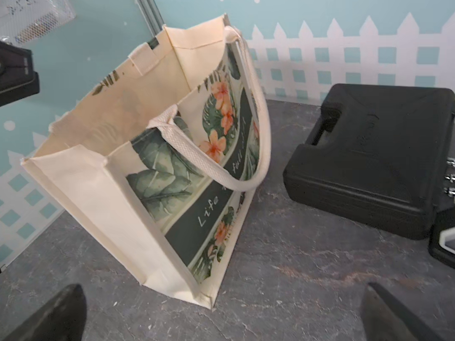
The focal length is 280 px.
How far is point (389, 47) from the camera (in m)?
0.498
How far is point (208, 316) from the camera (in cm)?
37.9
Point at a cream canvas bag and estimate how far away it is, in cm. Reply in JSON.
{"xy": [153, 162], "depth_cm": 28.1}
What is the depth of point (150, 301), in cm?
42.2
